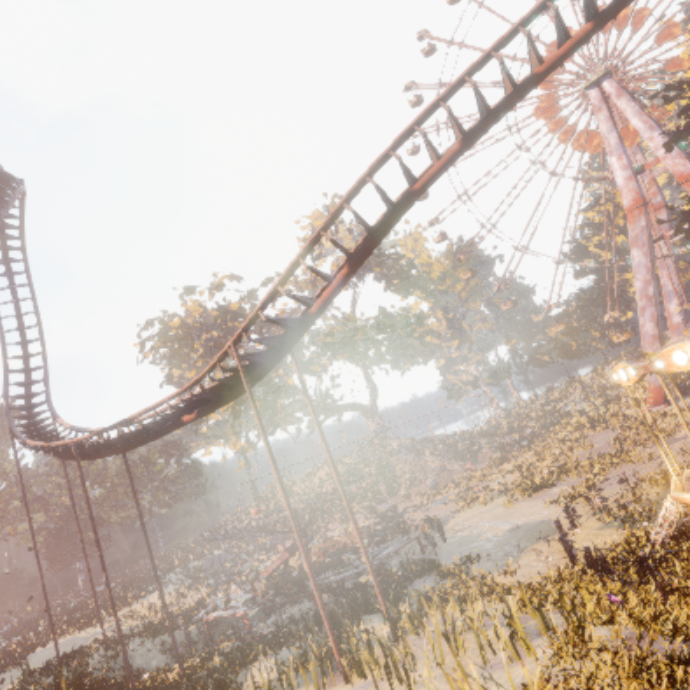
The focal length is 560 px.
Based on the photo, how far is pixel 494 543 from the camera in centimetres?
2486

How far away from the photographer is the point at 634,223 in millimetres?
48217

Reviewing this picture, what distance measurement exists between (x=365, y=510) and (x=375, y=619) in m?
33.1

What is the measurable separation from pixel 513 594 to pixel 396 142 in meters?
13.3

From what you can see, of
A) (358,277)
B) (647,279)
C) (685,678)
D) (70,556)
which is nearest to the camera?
(685,678)

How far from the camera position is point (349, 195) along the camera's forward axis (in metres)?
14.9

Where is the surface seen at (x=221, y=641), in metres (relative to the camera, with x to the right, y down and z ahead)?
(-5.66, 13.00, 25.59)

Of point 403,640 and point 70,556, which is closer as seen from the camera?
point 403,640

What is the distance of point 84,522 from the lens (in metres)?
62.3

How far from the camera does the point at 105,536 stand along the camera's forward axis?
2520 inches

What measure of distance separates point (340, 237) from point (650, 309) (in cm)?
3301

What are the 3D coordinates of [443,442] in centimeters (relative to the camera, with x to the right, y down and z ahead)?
(1040, 1030, 6445)

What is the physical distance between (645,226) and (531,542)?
34.7m

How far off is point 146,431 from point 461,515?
18884mm

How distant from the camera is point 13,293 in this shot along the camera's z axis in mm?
31455

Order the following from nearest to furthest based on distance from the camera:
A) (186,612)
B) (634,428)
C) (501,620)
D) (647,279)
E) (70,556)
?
1. (501,620)
2. (186,612)
3. (634,428)
4. (647,279)
5. (70,556)

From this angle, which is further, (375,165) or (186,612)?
(186,612)

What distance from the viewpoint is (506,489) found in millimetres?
34317

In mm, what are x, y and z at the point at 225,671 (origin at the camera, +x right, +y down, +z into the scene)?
(-4197, 10897, 19573)

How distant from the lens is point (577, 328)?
76.3m

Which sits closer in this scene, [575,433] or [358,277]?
[575,433]

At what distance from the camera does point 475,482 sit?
45524 millimetres

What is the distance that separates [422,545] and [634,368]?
49.5 feet
